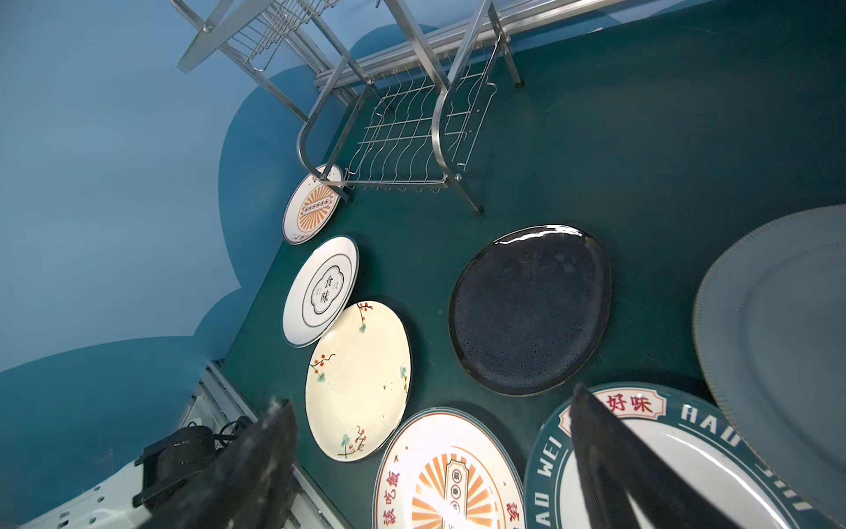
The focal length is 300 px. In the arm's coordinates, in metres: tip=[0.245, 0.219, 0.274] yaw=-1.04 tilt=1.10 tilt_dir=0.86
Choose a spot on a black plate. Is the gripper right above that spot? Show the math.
Black plate: at (530, 305)
Where the gripper would land: (565, 424)
Error right in the picture: about -0.010 m
Error up in the picture: about 0.110 m
Picture right, in the arm's axes = (cos(yaw), sin(yaw)) = (cos(-1.04), sin(-1.04)) = (0.506, -0.862)
Picture up, in the arm's axes = (-sin(yaw), cos(yaw)) = (0.862, 0.506)
Move = error right * picture right + error up * picture up = -0.010 * (0.506, -0.862) + 0.110 * (0.862, 0.506) = (0.090, 0.064) m
Goal = tip + move = (0.245, 0.219) + (0.090, 0.064) = (0.335, 0.283) m
Distance to move = sqrt(0.090^2 + 0.064^2) = 0.110 m
Lined up (within 0.02 m)? 0.110 >= 0.02, so no
